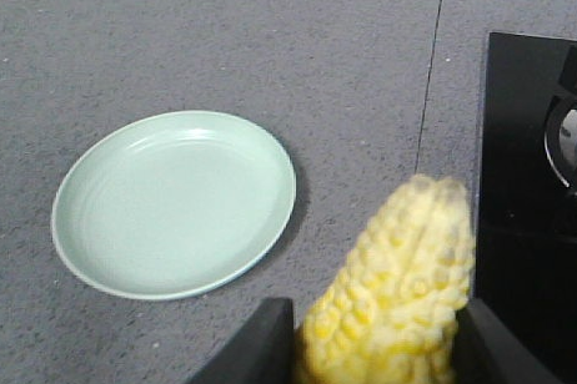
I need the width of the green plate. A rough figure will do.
Around 20 centimetres.
